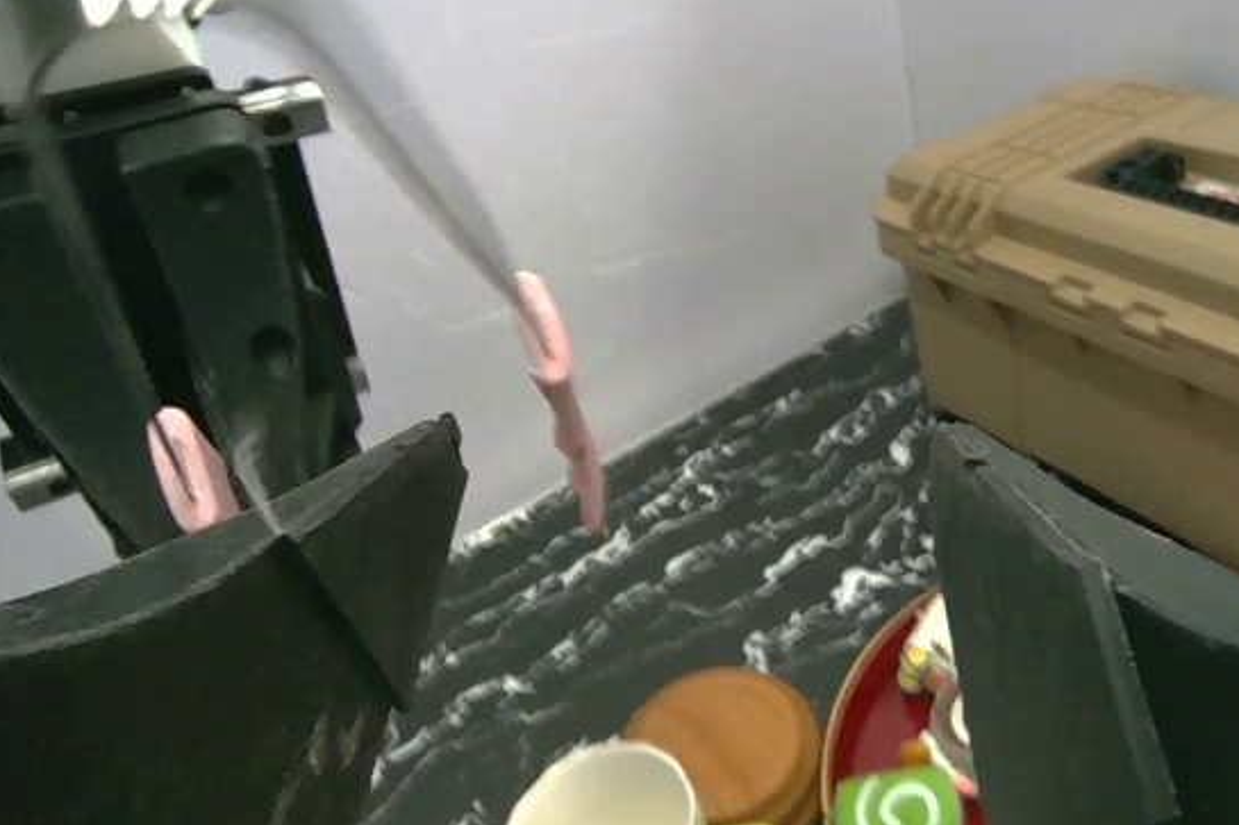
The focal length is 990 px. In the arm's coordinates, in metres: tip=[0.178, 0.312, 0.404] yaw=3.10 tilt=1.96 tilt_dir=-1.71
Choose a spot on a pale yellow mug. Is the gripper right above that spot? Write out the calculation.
Pale yellow mug: pixel (603, 810)
Where the gripper would land: below the image
Offset right in the image ≈ -0.111 m
Offset up in the image ≈ 0.157 m
Image right, in the arm's axes = (cos(yaw), sin(yaw)) = (cos(3.10), sin(3.10)) = (-0.999, 0.042)
Image up, in the arm's axes = (-sin(yaw), cos(yaw)) = (-0.042, -0.999)
Move = offset right · image right + offset up · image up = -0.111 · (-0.999, 0.042) + 0.157 · (-0.042, -0.999) = (0.104, -0.162) m
Target = tip + move = (0.178, 0.312) + (0.104, -0.162) = (0.282, 0.150) m
Length of the move = √(0.104² + (-0.162)²) = 0.193 m
Lined up (within 0.02 m)? 0.193 ≥ 0.02, so no
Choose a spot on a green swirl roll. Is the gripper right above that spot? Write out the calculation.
Green swirl roll: pixel (892, 817)
Where the gripper would land: below the image
Offset right in the image ≈ 0.010 m
Offset up in the image ≈ 0.177 m
Image right, in the arm's axes = (cos(yaw), sin(yaw)) = (cos(3.10), sin(3.10)) = (-0.999, 0.042)
Image up, in the arm's axes = (-sin(yaw), cos(yaw)) = (-0.042, -0.999)
Move = offset right · image right + offset up · image up = 0.010 · (-0.999, 0.042) + 0.177 · (-0.042, -0.999) = (-0.017, -0.176) m
Target = tip + move = (0.178, 0.312) + (-0.017, -0.176) = (0.161, 0.136) m
Length of the move = √((-0.017)² + (-0.176)²) = 0.177 m
Lined up (within 0.02 m)? 0.177 ≥ 0.02, so no
